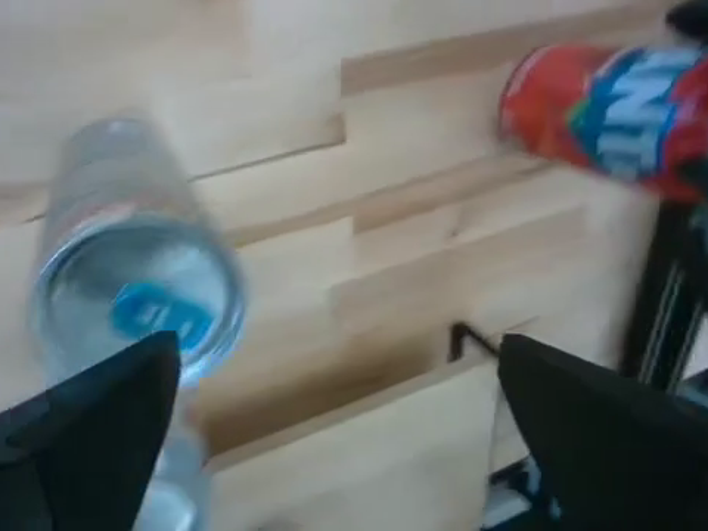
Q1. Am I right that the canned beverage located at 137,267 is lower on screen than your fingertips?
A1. no

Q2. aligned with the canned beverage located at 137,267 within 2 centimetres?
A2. no

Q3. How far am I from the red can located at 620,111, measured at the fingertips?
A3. 19.6 centimetres

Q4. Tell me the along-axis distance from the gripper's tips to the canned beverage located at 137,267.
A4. 0.7 centimetres

